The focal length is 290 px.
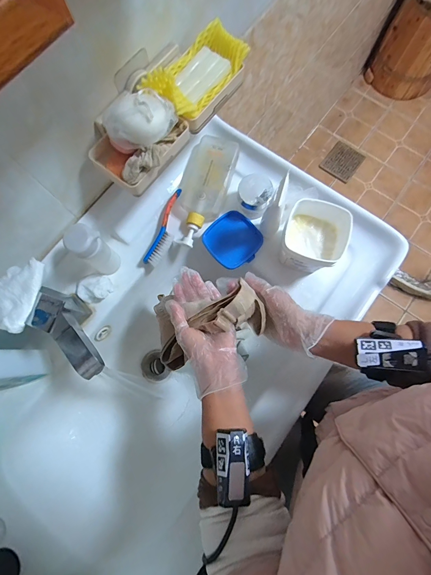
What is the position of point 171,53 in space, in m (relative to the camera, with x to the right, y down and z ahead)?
(-0.065, -0.345, 0.428)

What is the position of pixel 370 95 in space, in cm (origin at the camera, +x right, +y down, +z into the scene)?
(86.5, -107.3, 161.8)

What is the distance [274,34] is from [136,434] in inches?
35.81

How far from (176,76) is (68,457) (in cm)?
65.9

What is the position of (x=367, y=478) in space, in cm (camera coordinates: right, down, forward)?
(11.0, 13.9, 21.1)

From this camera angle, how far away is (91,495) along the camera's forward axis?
504 mm

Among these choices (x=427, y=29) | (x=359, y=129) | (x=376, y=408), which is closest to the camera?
(x=376, y=408)

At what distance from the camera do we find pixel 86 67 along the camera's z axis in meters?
0.351

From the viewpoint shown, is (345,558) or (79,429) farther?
(79,429)

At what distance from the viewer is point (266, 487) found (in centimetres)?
33.0

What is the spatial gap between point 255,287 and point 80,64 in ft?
1.158

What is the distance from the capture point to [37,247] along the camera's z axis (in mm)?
450

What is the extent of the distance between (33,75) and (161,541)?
0.686 m

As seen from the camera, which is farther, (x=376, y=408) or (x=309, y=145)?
(x=309, y=145)

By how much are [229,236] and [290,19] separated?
55.2cm

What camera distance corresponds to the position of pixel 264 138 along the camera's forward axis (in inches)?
41.11

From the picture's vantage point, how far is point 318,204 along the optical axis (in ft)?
1.499

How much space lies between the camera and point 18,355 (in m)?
0.428

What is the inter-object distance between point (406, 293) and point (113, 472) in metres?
1.411

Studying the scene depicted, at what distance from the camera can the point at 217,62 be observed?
423 mm

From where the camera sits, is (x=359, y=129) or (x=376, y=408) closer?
(x=376, y=408)

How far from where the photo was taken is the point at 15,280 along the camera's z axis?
353 millimetres

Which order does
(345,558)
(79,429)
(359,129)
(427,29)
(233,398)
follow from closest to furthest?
(345,558)
(233,398)
(79,429)
(427,29)
(359,129)
